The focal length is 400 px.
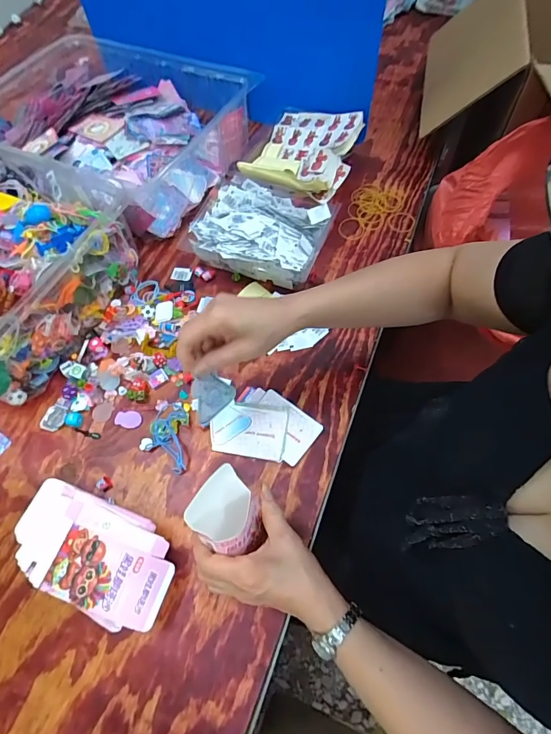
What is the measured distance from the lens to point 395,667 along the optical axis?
0.333 metres

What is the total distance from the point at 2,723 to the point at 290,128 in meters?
0.884

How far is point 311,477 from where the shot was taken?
0.489 m

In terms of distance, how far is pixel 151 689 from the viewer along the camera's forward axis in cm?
40.4

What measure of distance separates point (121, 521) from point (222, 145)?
62.2cm

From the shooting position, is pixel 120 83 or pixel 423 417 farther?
pixel 120 83

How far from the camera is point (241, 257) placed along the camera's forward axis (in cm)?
56.2

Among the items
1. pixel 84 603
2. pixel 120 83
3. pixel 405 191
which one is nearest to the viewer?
pixel 84 603

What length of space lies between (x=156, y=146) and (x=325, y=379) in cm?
51.9

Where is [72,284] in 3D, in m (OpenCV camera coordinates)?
(-0.270, -0.109, 0.531)

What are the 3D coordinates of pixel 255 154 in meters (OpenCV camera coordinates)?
(-0.036, -0.379, 0.713)

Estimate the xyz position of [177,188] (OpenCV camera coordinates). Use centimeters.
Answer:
(-16.9, -30.6, 68.6)

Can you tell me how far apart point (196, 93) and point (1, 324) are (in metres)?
0.611

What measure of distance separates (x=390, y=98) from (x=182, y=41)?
1.351 feet

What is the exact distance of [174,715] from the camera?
39.2cm

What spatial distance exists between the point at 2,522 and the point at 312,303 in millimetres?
451

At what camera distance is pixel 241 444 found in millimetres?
508

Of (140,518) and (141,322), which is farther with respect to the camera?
(141,322)

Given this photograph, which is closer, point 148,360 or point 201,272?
point 148,360

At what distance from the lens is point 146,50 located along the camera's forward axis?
730 mm

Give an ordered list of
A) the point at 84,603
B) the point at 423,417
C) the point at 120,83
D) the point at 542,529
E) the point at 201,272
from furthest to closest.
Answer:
1. the point at 120,83
2. the point at 201,272
3. the point at 423,417
4. the point at 84,603
5. the point at 542,529

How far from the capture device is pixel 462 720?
316mm

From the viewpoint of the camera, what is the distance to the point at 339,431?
0.513 meters
